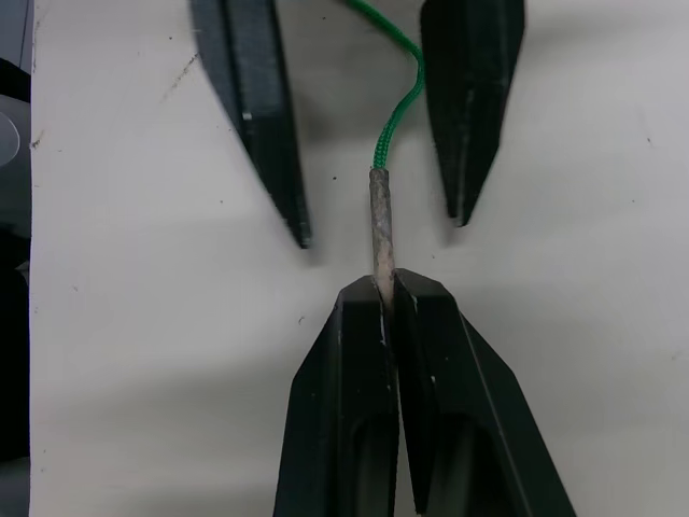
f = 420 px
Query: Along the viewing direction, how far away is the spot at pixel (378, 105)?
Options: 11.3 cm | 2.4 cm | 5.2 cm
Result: 11.3 cm
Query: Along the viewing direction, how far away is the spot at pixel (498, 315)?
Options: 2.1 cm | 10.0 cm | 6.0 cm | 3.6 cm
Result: 10.0 cm
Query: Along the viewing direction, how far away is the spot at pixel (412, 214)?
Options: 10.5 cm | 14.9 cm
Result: 10.5 cm
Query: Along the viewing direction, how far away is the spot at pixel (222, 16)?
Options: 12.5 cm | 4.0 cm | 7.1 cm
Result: 7.1 cm
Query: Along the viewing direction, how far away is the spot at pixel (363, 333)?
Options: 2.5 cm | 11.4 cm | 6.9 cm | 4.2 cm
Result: 6.9 cm
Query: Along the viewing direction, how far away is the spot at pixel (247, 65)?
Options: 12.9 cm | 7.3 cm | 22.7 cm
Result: 7.3 cm
